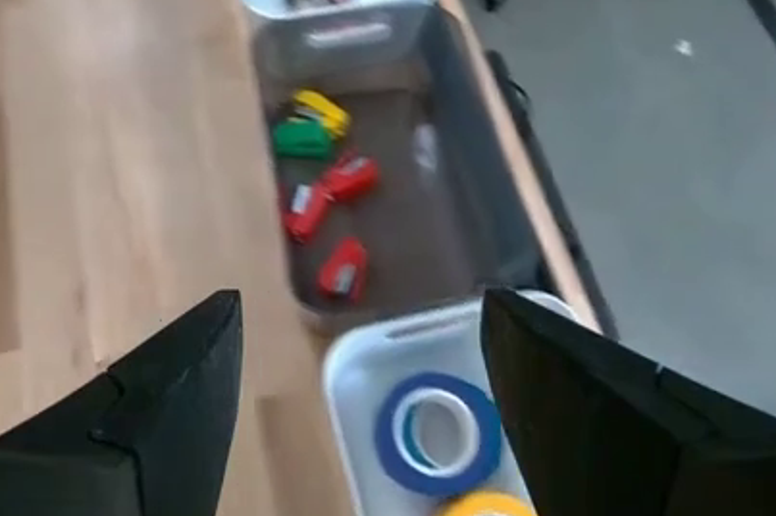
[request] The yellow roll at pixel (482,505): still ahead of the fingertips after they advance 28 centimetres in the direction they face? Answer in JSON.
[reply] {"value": false}
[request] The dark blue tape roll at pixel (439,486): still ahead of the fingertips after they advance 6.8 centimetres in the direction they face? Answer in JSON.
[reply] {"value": true}
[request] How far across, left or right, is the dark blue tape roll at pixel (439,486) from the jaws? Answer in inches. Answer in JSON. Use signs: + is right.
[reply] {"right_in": 2.3}
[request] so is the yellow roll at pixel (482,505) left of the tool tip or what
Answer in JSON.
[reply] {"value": false}
